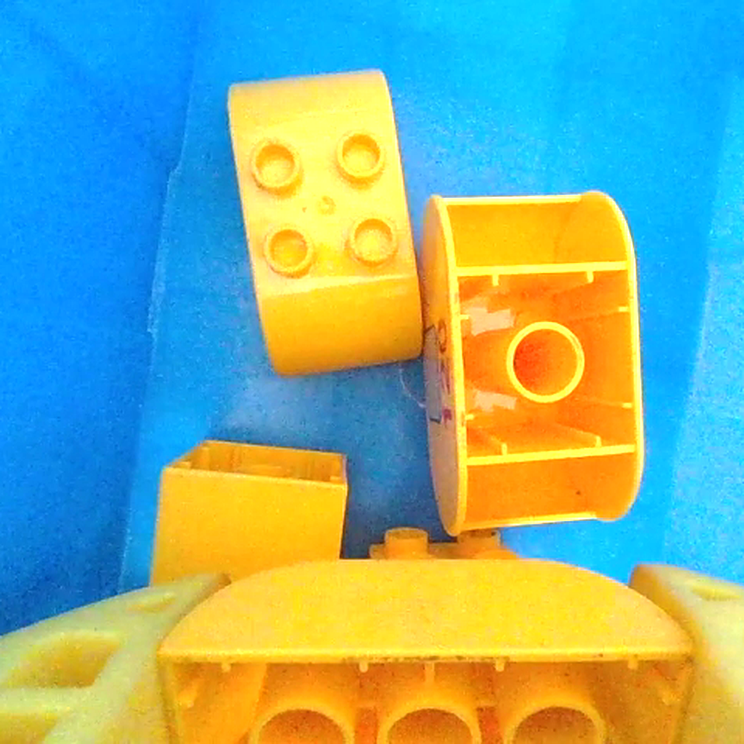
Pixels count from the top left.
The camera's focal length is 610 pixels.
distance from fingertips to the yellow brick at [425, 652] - 0.025 m.
